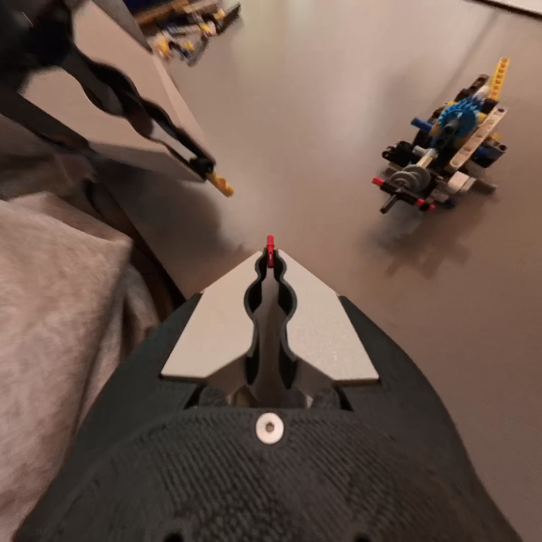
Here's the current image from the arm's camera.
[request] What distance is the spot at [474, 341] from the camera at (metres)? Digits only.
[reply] 0.145
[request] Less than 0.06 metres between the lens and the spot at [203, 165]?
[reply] no
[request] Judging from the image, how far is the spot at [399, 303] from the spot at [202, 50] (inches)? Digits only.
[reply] 15.8
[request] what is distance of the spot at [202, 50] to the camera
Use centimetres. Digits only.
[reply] 30.9
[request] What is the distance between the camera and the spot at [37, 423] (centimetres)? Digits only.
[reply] 9.3
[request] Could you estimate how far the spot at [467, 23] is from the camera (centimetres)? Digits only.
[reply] 28.3
